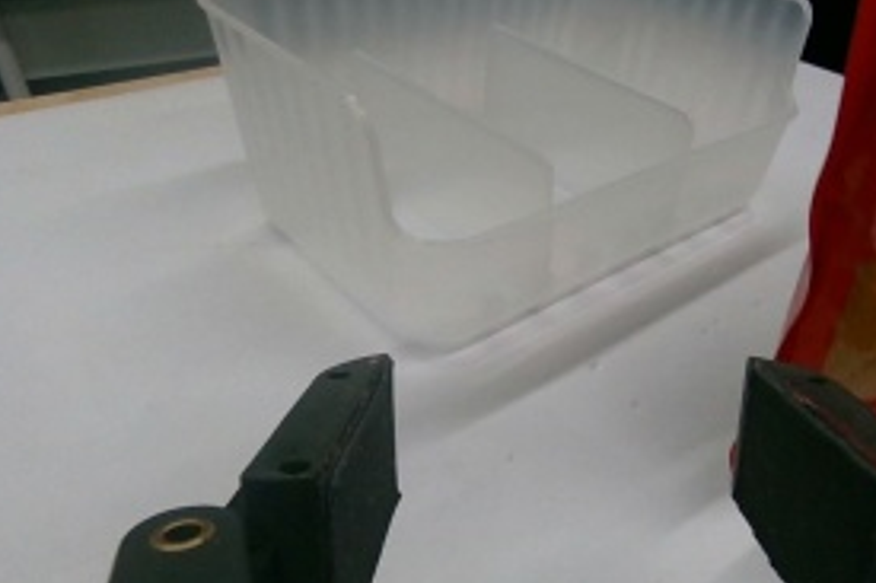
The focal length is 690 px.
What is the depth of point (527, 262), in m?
0.242
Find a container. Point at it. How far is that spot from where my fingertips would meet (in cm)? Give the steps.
Where the fingertips would meet: pixel (563, 409), depth ≈ 11.2 cm
Container: pixel (501, 135), depth ≈ 24.0 cm
Ahead = object depth - fingertip depth = 24.0 - 11.2 = 12.8 cm
Right of the fingertips ≈ -0.9 cm
Down from the fingertips ≈ -8.8 cm
Total distance = sqrt(ahead^2 + right^2 + down^2) = sqrt(12.8^2 + (-0.9)^2 + (-8.8)^2) = 15.6 cm
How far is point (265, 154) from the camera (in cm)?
25.8
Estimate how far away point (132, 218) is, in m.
0.298
